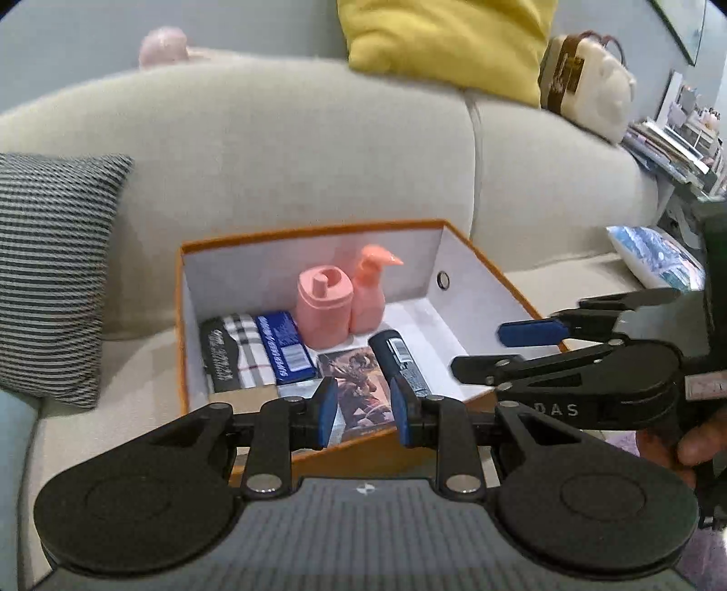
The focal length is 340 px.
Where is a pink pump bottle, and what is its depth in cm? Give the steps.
Location: (367, 304)
Edge pixels: (353, 333), (385, 249)
Apparent span = sqrt((385 - 353)^2 + (333 - 249)^2) = 90 px
True span: about 9.6 cm
Distance = focal length * true span / apparent span = 340 * 9.6 / 90 = 36.3 cm
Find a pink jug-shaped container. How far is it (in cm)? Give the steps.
Location: (324, 288)
Edge pixels: (318, 348), (328, 265)
Apparent span = sqrt((328 - 318)^2 + (348 - 265)^2) = 84 px
True span: about 8.4 cm
Distance = focal length * true span / apparent span = 340 * 8.4 / 84 = 34.0 cm
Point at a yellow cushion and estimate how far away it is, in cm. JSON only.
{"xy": [488, 46], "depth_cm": 38.9}
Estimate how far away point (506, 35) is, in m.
0.39
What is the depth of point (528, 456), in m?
0.06
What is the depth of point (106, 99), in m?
0.24
